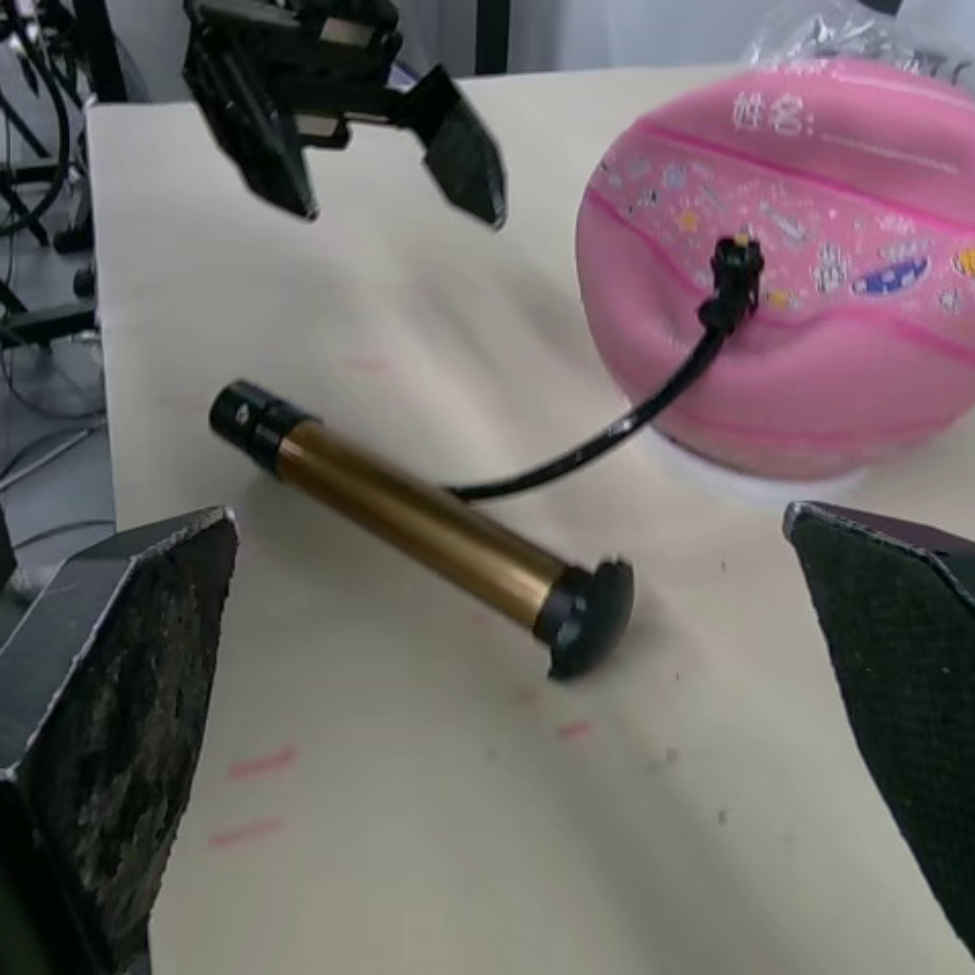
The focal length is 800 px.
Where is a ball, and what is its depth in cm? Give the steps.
Position in the image: (828, 260)
Endpoints: (743, 71), (896, 453)
Apparent size = sqrt((896 - 743)**2 + (453 - 71)**2) = 412 px
Real size ~ 16.1 cm
Depth = focal length * real size / apparent size = 800 * 16.1 / 412 = 31.3 cm
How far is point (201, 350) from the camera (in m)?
0.416
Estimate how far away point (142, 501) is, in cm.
33.1
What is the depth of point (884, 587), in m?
0.081
